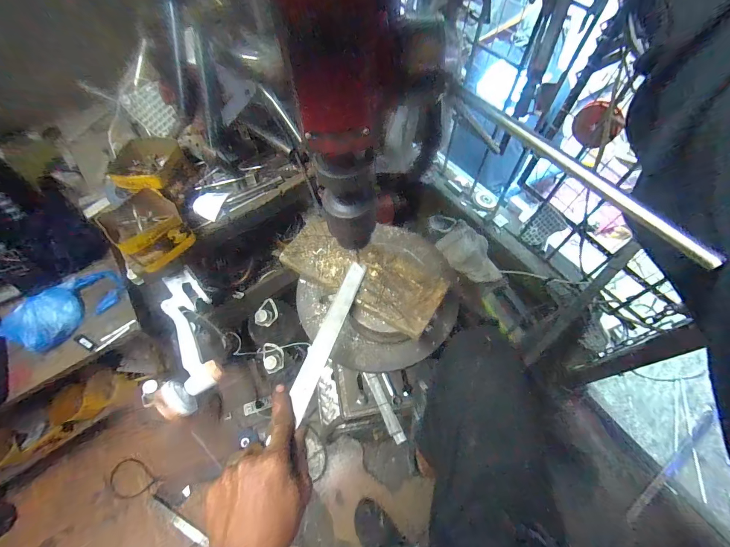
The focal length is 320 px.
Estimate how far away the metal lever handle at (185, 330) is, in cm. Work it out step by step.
Edge pixels: (176, 276), (209, 388)
Actual size ≈ 25.7 cm
Size in pixels = sqrt((209 - 176)^2 + (388 - 276)^2) = 117 px
Depth = focal length * actual size / size in pixels = 320 * 25.7 / 117 = 70.3 cm
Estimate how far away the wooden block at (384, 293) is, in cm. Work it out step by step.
Edge pixels: (304, 225), (441, 303)
Actual size ≈ 22.0 cm
Size in pixels = sqrt((441 - 304)^2 + (303 - 225)^2) = 158 px
Depth = focal length * actual size / size in pixels = 320 * 22.0 / 158 = 44.6 cm
